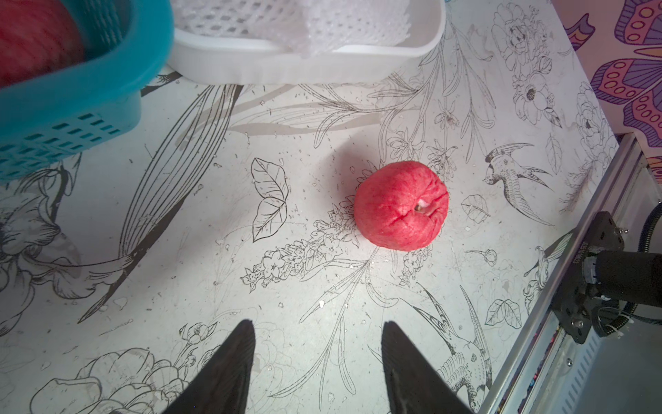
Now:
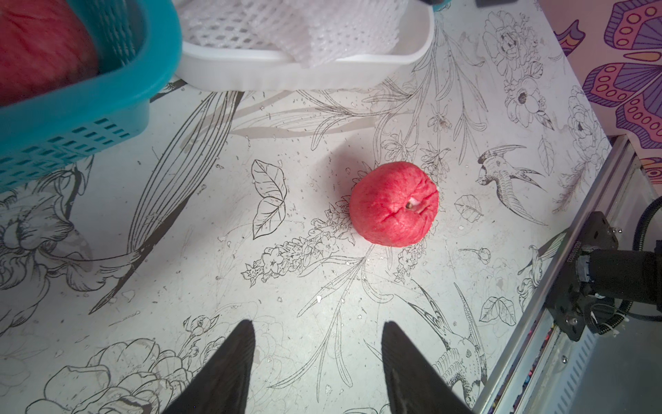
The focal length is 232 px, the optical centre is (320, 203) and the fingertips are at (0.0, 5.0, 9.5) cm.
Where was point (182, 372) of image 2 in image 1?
[178, 382]
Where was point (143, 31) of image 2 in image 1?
[129, 15]
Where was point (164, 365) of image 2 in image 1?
[160, 376]
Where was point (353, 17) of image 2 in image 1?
[361, 5]
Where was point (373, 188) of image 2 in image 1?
[380, 189]
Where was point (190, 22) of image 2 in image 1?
[183, 11]
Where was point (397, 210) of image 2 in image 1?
[405, 212]
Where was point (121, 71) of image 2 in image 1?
[105, 59]
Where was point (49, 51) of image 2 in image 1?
[26, 38]
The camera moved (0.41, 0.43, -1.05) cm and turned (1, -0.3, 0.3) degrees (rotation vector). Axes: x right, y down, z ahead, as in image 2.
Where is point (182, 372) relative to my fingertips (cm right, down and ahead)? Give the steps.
Match in image 1: (178, 382)
Lens distortion: small
With the camera's turn undone = (178, 382) rotated by (-1, 0.3, -0.3) degrees = (179, 389)
Parallax in y = 389 − 372 = 17 px
Pixels from centre = 389 − 203 = 186 px
Depth = (focal length × move down − pixels from centre × move ahead) / parallax = (232 × 0.43 − 186 × (-1.05)) / 17 = (99.76 − (-195.3)) / 17 = 295.06 / 17 = 17.4 cm
Right of the camera ≈ -10.3 cm
Down from the camera ≈ 11.9 cm
From the fingertips = (right, down, depth) − fingertips = (-10.3, 11.9, 17.4) − (0.0, 5.0, 9.5) = (-10.3, 6.9, 7.9) cm
Would closing now pinch that exact spot? no
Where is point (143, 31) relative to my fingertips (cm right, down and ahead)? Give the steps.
Match in image 1: (129, 15)
Lens distortion: small
With the camera's turn undone = (129, 15) rotated by (-1, 0.3, -0.3) degrees = (133, 23)
Parallax in x = 133 − 143 = -10 px
Pixels from centre = 133 − 320 = -187 px
Depth = (focal length × move right − pixels from centre × move ahead) / parallax = (232 × 0.41 − (-187) × (-1.05)) / (-10) = (95.12 − 196.35) / (-10) = -101.23 / (-10) = 10.1 cm
Right of the camera ≈ -7.7 cm
Down from the camera ≈ -7.0 cm
From the fingertips = (right, down, depth) − fingertips = (-7.7, -7.0, 10.1) − (0.0, 5.0, 9.5) = (-7.7, -12.0, 0.6) cm
Would closing now pinch that exact spot? no
